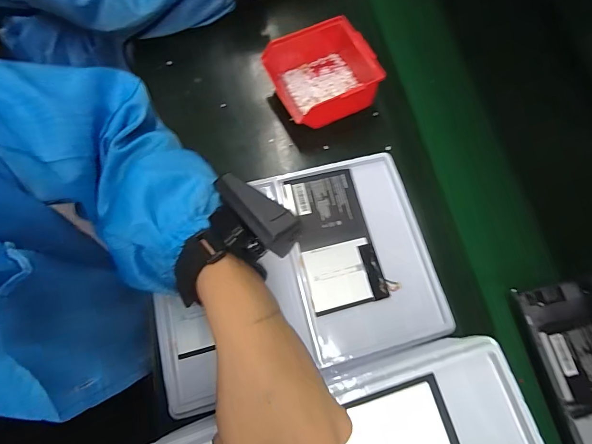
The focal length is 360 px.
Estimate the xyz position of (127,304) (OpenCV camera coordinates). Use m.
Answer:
(-0.184, 0.091, 0.420)

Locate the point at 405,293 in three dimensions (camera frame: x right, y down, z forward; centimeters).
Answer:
(13.3, 8.6, 42.9)

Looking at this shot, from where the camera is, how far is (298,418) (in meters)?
0.21

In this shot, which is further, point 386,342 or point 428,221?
point 428,221

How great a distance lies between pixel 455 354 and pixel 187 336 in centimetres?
28.1

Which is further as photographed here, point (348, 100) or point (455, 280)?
point (455, 280)

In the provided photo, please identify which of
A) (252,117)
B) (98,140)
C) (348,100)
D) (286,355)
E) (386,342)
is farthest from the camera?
(252,117)

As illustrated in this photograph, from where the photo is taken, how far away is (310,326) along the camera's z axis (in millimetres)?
420

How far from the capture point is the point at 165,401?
1.323 feet

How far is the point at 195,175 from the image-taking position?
27.8 cm

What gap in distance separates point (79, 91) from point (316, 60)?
35.1 cm

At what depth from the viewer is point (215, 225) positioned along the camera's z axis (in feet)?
0.85

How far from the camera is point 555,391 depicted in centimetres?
38.6

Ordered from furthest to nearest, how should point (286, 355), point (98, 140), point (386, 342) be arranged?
point (386, 342) > point (98, 140) > point (286, 355)

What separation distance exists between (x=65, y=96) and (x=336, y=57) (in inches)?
15.30

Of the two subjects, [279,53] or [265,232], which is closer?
[265,232]

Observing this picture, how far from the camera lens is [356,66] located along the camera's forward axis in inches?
21.29

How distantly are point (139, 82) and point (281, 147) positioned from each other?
0.705ft

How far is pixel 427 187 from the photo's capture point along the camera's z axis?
0.56 m

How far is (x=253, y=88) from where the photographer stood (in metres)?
0.53

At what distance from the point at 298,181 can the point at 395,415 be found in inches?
11.34

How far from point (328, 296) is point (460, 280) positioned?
9.10 inches

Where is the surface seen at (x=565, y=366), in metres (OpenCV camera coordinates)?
(0.308, 0.165, 0.393)
